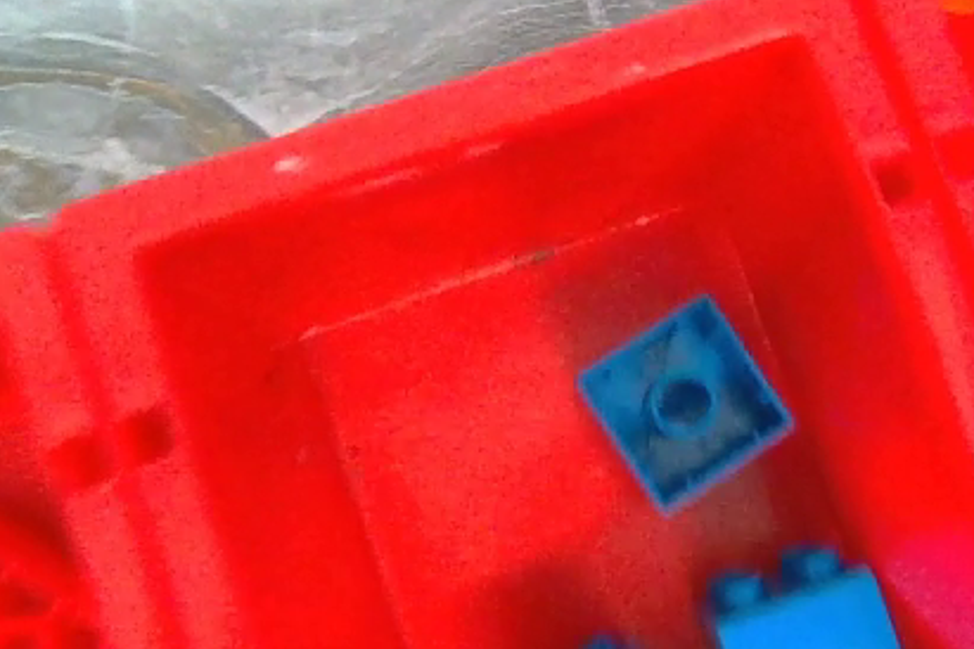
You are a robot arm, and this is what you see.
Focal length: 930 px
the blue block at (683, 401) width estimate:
1.2 inches.
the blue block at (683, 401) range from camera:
7.4 inches.
